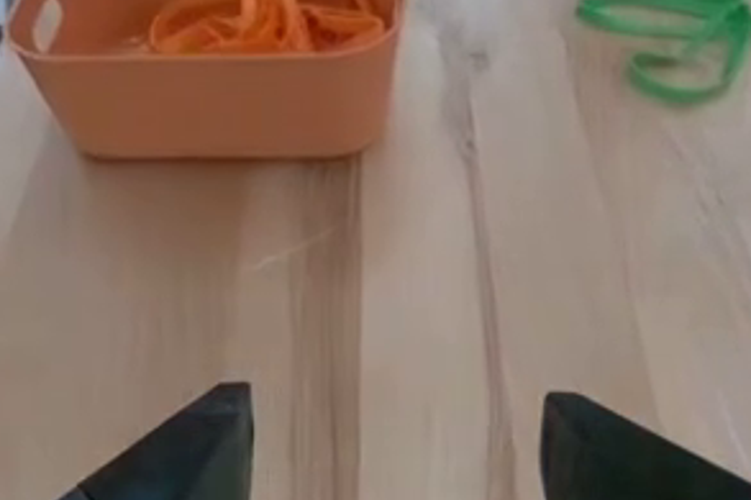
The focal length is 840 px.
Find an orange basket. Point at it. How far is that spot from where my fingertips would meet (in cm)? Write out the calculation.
Where the fingertips would meet: pixel (406, 417), depth ≈ 10.9 cm
Orange basket: pixel (149, 106), depth ≈ 31.7 cm
Ahead = object depth - fingertip depth = 31.7 - 10.9 = 20.8 cm
Right of the fingertips ≈ -7.7 cm
Down from the fingertips ≈ -8.3 cm
Straight-line distance = √(ahead² + right² + down²) = √(20.8² + (-7.7)² + (-8.3)²) = 23.7 cm
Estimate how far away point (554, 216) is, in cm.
31.7
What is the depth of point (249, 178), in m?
0.34
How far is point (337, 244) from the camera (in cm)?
31.4
